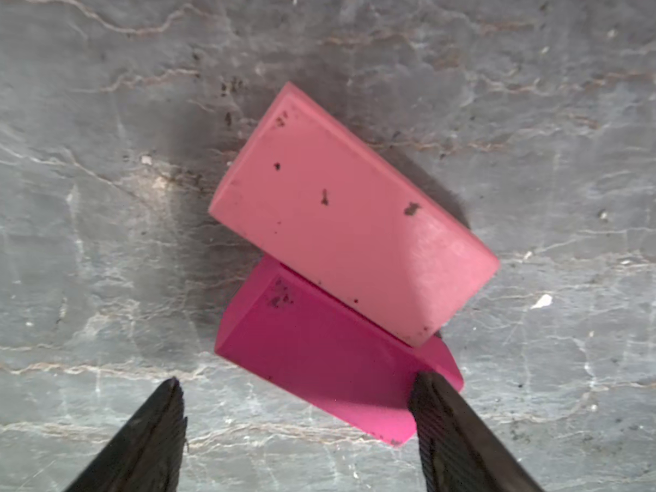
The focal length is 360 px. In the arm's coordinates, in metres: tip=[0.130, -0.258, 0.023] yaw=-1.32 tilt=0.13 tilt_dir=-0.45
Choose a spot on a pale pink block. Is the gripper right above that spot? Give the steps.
Pale pink block: at (310, 194)
Where the gripper would land: (296, 360)
Gap right in the image ≈ 0.001 m
Gap up in the image ≈ 0.056 m
Image right, in the arm's axes = (cos(yaw), sin(yaw)) = (cos(-1.32), sin(-1.32)) = (0.248, -0.969)
Image up, in the arm's axes = (-sin(yaw), cos(yaw)) = (0.969, 0.248)
Move = gap right · image right + gap up · image up = 0.001 · (0.248, -0.969) + 0.056 · (0.969, 0.248) = (0.055, 0.013) m
New position = tip + move = (0.130, -0.258) + (0.055, 0.013) = (0.185, -0.245) m
Distance to move = √(0.055² + 0.013²) = 0.057 m
Lined up (within 0.02 m)? 0.057 ≥ 0.02, so no
